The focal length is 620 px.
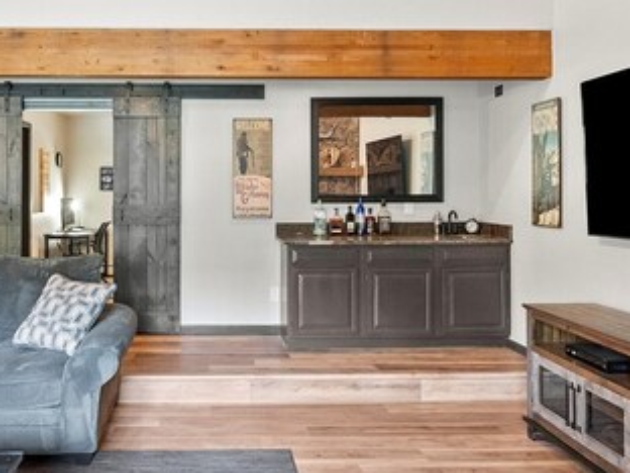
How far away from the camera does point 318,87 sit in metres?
5.47

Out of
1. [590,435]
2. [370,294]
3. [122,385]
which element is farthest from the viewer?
[370,294]

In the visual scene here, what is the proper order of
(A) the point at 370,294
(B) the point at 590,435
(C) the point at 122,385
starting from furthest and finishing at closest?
(A) the point at 370,294
(C) the point at 122,385
(B) the point at 590,435

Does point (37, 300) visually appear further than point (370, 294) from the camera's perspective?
No

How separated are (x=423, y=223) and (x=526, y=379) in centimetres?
177

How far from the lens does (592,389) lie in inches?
135

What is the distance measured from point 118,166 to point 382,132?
2382 mm

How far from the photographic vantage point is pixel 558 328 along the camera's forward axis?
387 cm

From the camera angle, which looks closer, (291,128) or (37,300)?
(37,300)

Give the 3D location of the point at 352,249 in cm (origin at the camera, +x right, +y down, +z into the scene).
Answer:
(26, 9, 505)

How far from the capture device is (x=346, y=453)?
3.60 meters

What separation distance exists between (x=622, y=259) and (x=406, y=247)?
1589mm

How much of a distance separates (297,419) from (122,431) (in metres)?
1.11

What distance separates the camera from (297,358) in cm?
482

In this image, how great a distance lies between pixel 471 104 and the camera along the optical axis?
18.9 ft

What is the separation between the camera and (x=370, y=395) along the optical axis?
14.6ft

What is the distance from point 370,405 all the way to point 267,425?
79cm

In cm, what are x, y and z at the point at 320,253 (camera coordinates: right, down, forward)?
(1, 12, 502)

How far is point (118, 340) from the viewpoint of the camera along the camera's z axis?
335 cm

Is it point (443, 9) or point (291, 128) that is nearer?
point (443, 9)

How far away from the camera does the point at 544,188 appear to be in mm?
4733

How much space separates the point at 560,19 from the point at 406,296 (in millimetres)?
2292

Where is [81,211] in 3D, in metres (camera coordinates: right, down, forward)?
(-3.78, -0.41, 9.54)
